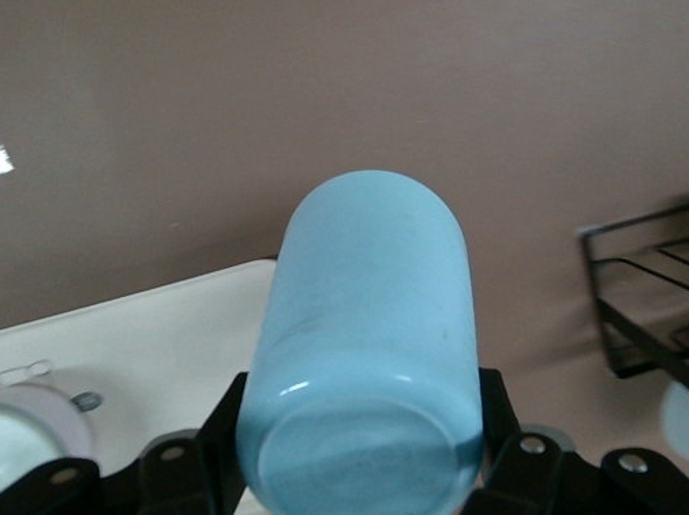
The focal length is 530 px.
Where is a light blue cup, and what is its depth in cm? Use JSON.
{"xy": [360, 420], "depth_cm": 11.7}
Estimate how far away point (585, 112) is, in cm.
42.3
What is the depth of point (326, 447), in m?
0.119
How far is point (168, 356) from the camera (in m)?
0.425
